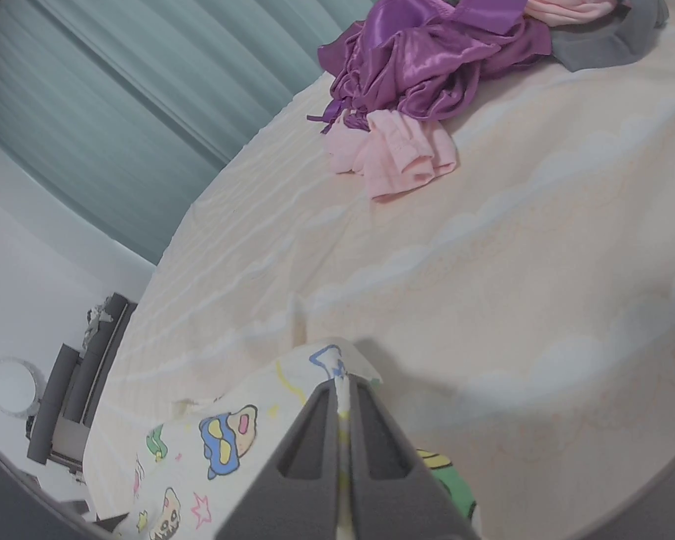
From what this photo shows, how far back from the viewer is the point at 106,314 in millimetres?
1778

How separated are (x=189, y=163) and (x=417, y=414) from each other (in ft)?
6.18

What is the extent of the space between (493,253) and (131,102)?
6.428ft

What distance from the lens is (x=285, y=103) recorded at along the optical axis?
1.23 meters

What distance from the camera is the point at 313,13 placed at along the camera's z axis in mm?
869

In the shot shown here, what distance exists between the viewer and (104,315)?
5.787ft

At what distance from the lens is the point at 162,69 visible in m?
1.00

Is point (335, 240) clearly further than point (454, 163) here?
Yes

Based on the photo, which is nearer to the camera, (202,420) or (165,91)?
(202,420)

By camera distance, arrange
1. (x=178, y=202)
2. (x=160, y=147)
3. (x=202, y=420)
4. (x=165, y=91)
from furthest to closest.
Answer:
1. (x=178, y=202)
2. (x=160, y=147)
3. (x=165, y=91)
4. (x=202, y=420)

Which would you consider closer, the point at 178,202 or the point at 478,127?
the point at 478,127

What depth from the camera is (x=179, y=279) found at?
526mm

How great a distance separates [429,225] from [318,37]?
54.74 inches

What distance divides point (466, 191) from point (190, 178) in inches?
74.78

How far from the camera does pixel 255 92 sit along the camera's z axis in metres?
1.17

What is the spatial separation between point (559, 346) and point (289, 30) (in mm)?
1501

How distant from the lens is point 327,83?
0.63 metres

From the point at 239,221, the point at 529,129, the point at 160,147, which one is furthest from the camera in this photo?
the point at 160,147

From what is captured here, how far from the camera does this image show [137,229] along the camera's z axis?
1.89 meters

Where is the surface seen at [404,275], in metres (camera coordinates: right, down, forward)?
(0.035, 0.003, 0.132)

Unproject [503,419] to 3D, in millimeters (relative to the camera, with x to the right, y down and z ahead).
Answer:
(57, 53, 72)

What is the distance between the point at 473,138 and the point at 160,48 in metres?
1.71

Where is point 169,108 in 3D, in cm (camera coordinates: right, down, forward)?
(-101.5, -94.9, 118.2)
